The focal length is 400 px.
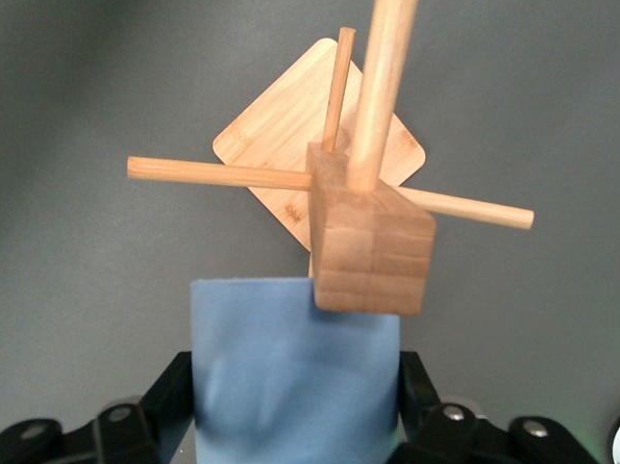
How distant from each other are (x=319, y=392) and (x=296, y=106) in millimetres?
334

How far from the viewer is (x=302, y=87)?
401mm

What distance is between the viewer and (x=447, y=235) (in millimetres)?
450

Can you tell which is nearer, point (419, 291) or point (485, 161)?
point (419, 291)

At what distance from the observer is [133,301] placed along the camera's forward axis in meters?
0.462

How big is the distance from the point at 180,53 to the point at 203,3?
5.2 centimetres

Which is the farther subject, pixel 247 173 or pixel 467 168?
pixel 467 168

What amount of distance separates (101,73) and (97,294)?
0.240 meters

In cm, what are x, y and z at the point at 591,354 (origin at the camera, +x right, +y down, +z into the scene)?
(35.0, 15.3, 49.2)

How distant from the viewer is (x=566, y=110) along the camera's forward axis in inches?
16.42

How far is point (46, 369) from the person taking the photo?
483 mm

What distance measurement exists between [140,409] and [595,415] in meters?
0.610

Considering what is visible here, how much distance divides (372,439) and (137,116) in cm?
39.2

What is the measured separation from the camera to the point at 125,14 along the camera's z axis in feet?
1.270

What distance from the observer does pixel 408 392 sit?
0.127 meters

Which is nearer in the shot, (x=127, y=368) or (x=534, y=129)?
(x=534, y=129)

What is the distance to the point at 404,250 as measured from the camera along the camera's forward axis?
0.090m

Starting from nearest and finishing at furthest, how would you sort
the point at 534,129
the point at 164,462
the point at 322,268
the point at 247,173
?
the point at 322,268 → the point at 164,462 → the point at 247,173 → the point at 534,129

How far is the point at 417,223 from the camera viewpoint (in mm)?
89

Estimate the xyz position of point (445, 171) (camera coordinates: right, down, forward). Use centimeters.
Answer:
(14.6, -6.6, 43.2)

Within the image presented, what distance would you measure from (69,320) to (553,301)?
1.867 feet

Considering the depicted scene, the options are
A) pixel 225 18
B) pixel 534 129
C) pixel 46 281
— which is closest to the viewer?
pixel 225 18

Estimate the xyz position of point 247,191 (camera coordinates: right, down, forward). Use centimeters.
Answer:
(-6.7, -4.3, 43.3)
